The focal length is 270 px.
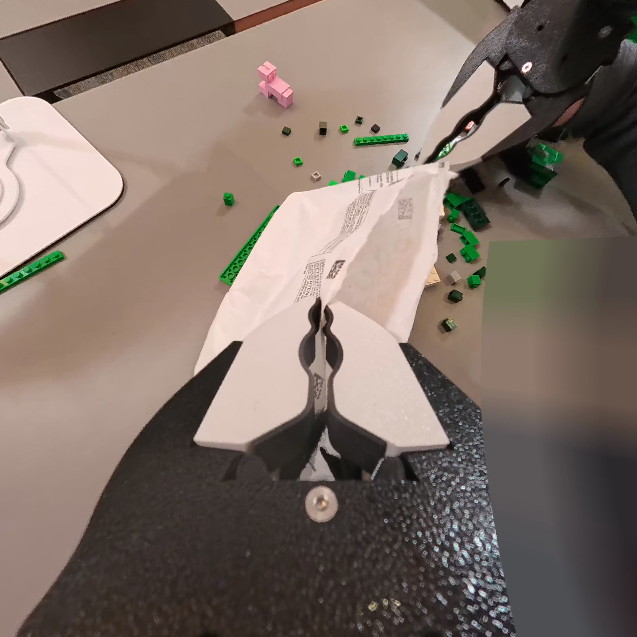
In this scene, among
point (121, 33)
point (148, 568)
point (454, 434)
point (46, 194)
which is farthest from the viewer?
point (121, 33)

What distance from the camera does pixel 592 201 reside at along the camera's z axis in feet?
1.021

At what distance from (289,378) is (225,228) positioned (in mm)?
229

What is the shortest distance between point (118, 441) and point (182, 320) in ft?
0.342

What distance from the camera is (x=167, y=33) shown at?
12.76 inches

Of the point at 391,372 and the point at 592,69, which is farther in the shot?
the point at 592,69

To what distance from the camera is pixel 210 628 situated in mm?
37

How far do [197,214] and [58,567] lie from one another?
294 millimetres

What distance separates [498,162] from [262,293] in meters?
0.324

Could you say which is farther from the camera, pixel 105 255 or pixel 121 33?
pixel 121 33

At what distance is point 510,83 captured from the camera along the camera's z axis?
0.748 feet

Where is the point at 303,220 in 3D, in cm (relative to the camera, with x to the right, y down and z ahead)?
(-1.1, -7.5, 20.3)

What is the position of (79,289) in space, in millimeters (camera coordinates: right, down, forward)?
(-212, -26, 237)

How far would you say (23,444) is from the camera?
0.667 ft

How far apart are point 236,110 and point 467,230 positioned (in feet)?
0.952

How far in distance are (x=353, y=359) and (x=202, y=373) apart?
4.8 centimetres

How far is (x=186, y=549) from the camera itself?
44 millimetres

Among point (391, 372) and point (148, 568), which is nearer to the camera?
point (148, 568)

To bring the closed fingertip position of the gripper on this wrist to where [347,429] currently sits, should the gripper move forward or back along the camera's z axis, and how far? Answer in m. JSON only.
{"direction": "back", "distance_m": 0.075}

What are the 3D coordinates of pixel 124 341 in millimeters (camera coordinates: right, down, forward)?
(-166, 20, 229)

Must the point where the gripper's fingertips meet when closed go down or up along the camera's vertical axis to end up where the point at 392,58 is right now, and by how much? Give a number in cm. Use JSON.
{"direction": "up", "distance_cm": 32.7}

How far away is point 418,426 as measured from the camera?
6.8 cm

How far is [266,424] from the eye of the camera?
0.068 metres

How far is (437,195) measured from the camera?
13.7 centimetres

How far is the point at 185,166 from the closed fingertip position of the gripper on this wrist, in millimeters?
245

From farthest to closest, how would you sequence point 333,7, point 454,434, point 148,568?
point 333,7 > point 454,434 > point 148,568

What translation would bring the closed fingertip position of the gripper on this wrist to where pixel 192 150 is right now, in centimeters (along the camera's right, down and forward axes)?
(-13.5, -17.0, 14.1)
